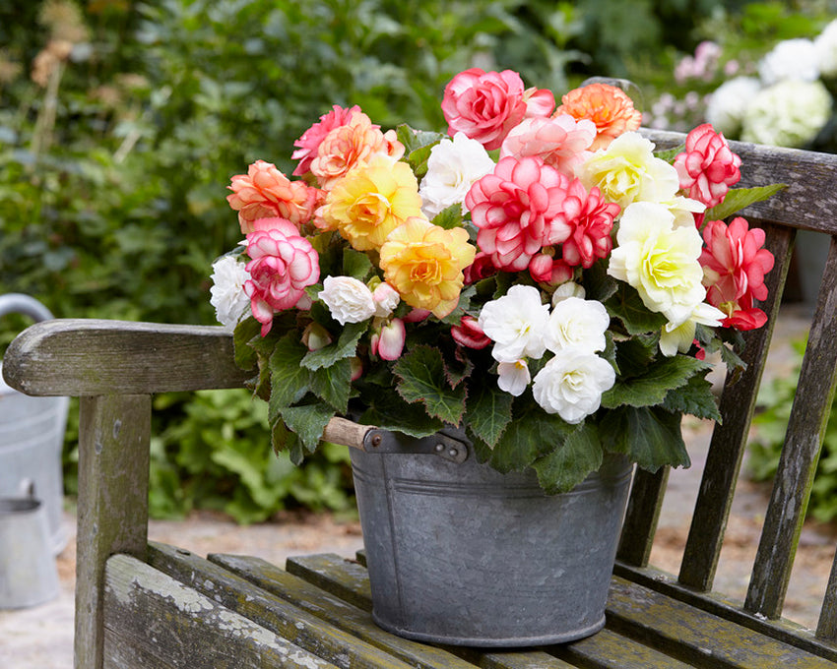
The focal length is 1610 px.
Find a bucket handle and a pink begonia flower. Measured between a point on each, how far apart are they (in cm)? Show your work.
Bucket handle: pixel (393, 441), depth ≈ 158.3 cm
Pink begonia flower: pixel (278, 269), depth ≈ 153.8 cm
Offset in the image plane ≈ 20.0 cm
Depth offset = 158.3 - 153.8 = 4.5 cm
Total distance = sqrt(offset in the image plane^2 + depth offset^2) = sqrt(20.0^2 + 4.5^2) = 20.5 cm
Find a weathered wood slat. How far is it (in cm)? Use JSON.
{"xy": [732, 434], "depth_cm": 182.9}
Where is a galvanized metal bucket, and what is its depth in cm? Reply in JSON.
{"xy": [486, 548], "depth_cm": 162.0}
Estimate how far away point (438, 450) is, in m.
1.58
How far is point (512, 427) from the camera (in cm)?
154.9
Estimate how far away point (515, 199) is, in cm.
152.2
